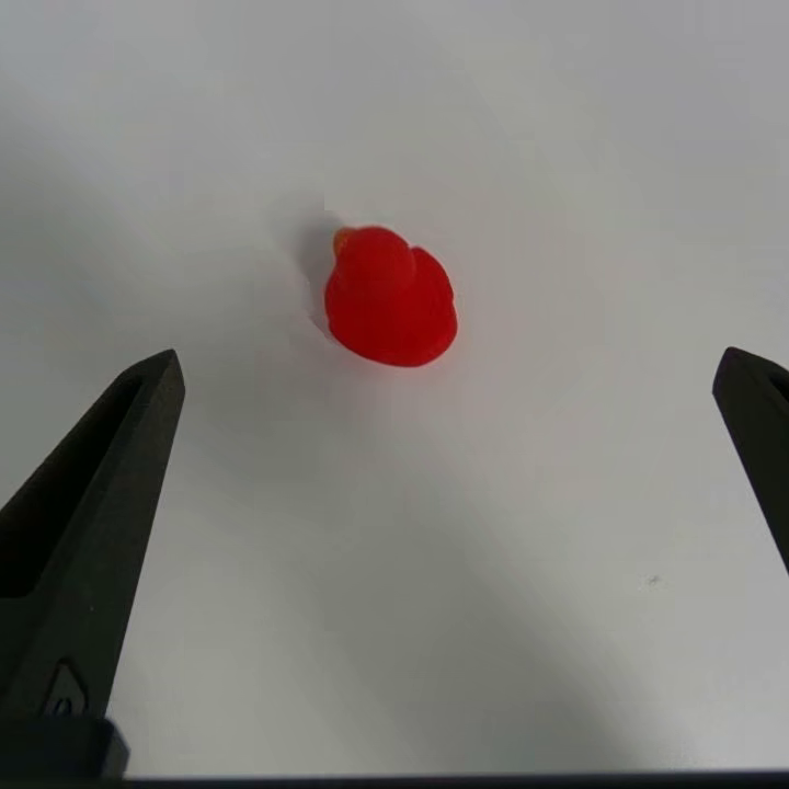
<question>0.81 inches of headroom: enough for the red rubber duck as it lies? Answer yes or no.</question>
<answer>no</answer>
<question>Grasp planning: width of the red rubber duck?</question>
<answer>1.8 inches</answer>
